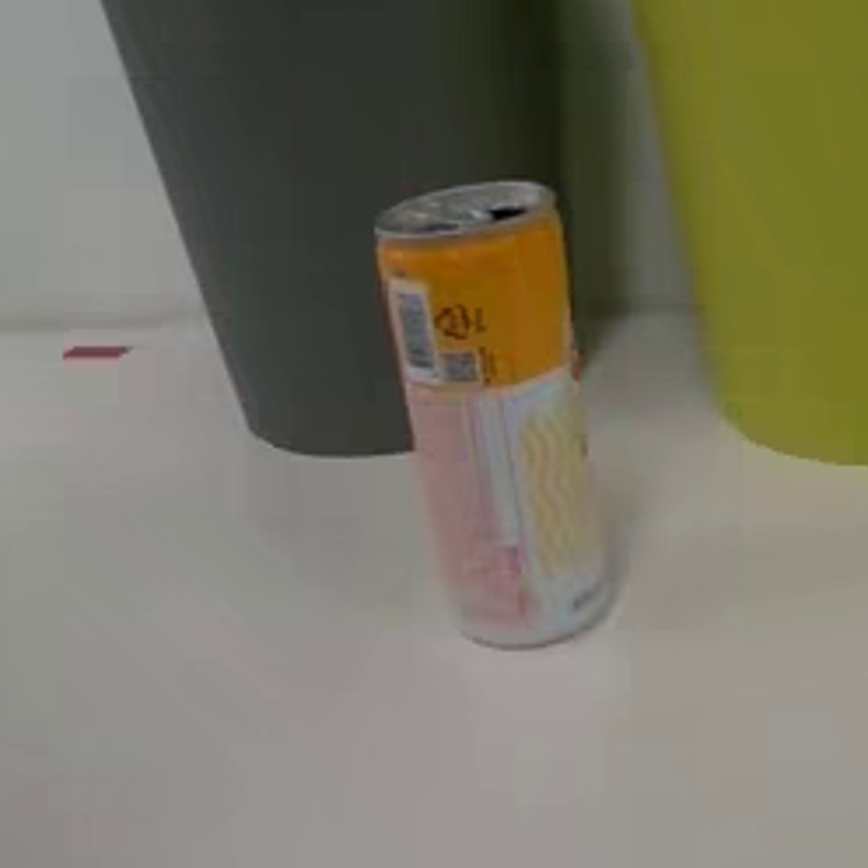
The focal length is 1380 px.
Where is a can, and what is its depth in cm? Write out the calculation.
Pixel: (495, 418)
Edge pixels: (460, 186), (530, 646)
Size in pixels = sqrt((530 - 460)^2 + (646 - 186)^2) = 465 px
Real size ≈ 14.1 cm
Distance = focal length * real size / size in pixels = 1380 * 14.1 / 465 = 41.8 cm
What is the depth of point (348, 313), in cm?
54.9
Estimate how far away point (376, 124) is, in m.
0.51
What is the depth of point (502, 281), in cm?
37.1
